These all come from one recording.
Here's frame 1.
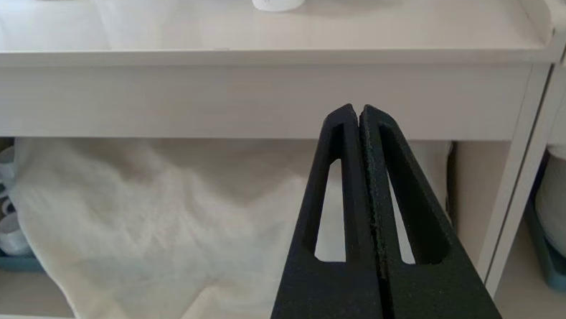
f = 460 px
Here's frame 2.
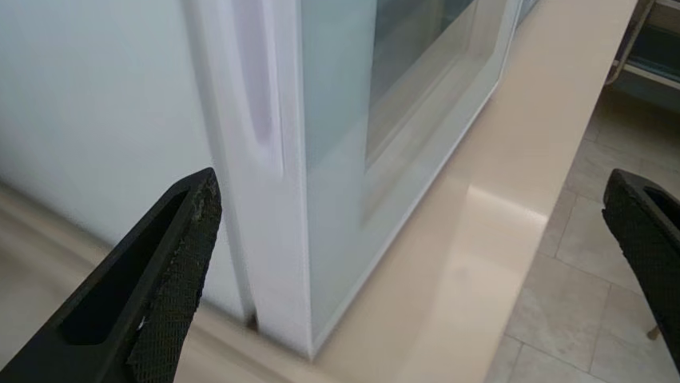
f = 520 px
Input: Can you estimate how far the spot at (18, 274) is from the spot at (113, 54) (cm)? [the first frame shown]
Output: 62.6 centimetres
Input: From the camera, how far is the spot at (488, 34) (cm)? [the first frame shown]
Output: 37.9 centimetres
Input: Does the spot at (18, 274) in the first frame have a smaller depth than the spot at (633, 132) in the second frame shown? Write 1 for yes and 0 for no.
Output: 1
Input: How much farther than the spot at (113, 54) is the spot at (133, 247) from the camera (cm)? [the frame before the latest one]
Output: 34.7 centimetres
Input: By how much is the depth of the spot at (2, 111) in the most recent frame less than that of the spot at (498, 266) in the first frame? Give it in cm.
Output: 24.5 centimetres
